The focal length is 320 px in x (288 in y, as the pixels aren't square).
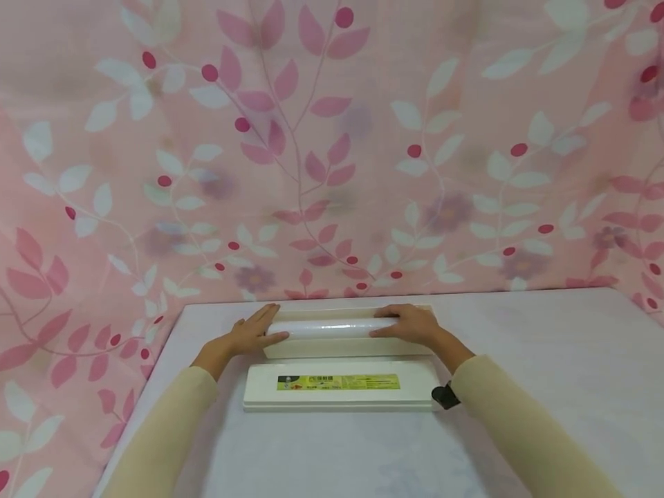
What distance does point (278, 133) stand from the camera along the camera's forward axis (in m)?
0.521

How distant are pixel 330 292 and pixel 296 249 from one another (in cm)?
16.3

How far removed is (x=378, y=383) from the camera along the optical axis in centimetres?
56.7

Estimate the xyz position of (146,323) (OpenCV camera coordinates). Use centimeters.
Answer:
(-37.2, 16.5, 60.7)

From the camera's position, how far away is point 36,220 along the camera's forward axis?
1.233 ft

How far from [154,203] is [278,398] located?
0.454m

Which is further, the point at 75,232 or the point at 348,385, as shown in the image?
the point at 348,385

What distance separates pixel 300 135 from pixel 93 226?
15.15 inches

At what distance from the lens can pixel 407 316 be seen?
23.24 inches

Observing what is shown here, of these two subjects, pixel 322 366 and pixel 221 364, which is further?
pixel 322 366

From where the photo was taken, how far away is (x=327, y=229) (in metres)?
0.656

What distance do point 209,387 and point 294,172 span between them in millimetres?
409

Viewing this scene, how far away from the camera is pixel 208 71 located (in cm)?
44.6

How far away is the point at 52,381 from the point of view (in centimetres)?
40.3

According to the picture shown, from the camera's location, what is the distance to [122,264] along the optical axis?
0.554 metres

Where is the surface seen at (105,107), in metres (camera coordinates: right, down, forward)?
(-0.344, -0.240, 0.455)

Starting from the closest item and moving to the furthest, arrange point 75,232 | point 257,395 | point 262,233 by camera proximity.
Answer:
point 75,232 → point 257,395 → point 262,233

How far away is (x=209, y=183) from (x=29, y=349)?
0.385 meters

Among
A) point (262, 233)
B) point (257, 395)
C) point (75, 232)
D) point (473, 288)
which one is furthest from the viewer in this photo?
point (473, 288)

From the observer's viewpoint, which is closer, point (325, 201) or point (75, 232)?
point (75, 232)

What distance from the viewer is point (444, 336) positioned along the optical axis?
1.779 ft

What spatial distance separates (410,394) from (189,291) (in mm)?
547

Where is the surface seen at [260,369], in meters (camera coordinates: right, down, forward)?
(-0.134, 0.248, 0.587)
